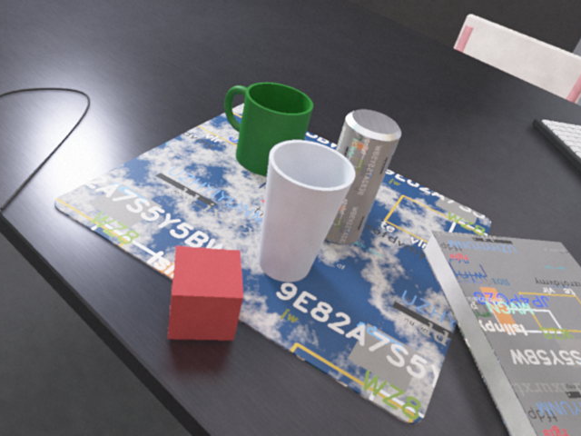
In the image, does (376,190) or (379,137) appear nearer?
(379,137)

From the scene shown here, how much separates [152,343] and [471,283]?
29.4cm

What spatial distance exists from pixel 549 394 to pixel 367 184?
0.229 metres

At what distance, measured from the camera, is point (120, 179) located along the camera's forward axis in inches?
20.05

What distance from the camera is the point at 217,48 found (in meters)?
0.855

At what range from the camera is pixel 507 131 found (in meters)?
0.859

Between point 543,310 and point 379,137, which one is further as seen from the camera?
point 543,310

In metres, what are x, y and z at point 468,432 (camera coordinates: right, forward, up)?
(0.137, 0.366, -0.165)

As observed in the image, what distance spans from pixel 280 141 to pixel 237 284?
22.9 centimetres

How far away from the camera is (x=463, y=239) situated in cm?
51.1

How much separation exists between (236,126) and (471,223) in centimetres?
31.7

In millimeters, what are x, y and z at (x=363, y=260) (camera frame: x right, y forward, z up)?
(75, 493, -43)

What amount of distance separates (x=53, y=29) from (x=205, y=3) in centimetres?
37.3

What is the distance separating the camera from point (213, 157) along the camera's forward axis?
1.901ft

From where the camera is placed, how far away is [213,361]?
36.7 centimetres

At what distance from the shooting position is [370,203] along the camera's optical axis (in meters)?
0.475

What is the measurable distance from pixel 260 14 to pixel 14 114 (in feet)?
2.149

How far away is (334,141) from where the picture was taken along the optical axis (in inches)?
26.91

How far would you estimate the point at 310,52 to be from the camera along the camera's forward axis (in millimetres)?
947

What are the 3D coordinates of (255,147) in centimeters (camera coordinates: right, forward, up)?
(-4.0, 55.2, 8.1)
